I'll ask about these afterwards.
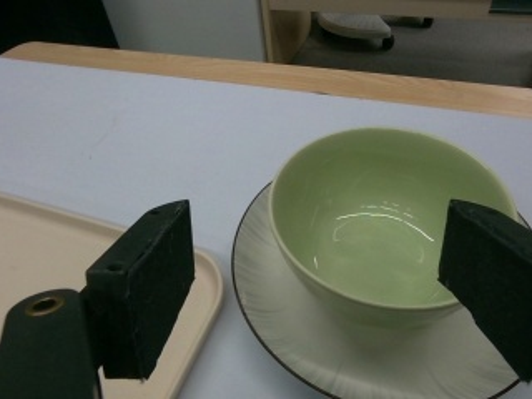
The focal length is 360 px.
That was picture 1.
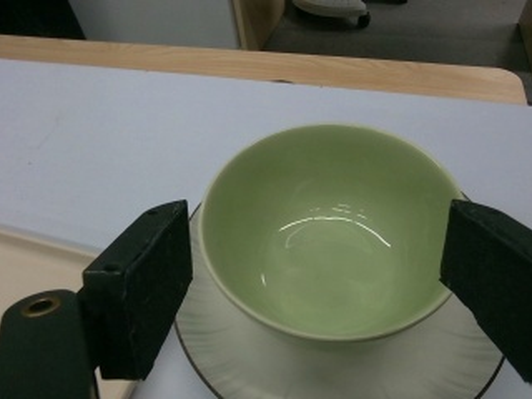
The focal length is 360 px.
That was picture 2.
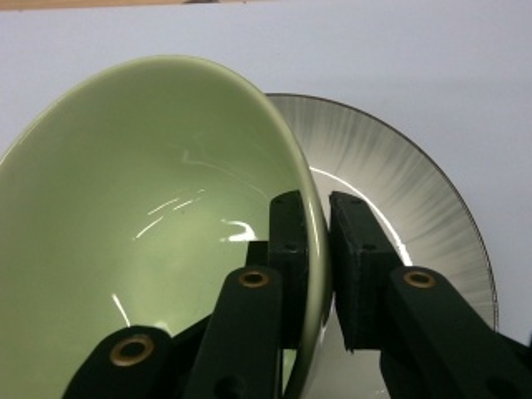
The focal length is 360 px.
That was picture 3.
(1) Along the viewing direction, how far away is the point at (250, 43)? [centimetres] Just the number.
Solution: 23.7
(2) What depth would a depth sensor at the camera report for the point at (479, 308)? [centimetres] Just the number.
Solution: 12.1
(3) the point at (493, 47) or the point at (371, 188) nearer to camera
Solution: point at (371, 188)
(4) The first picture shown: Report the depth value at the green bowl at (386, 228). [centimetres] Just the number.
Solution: 23.3
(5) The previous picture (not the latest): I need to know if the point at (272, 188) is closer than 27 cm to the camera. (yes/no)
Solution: yes
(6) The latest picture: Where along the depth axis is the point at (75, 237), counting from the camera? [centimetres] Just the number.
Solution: 11.5
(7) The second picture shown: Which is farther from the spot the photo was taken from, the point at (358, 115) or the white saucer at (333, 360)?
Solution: point at (358, 115)
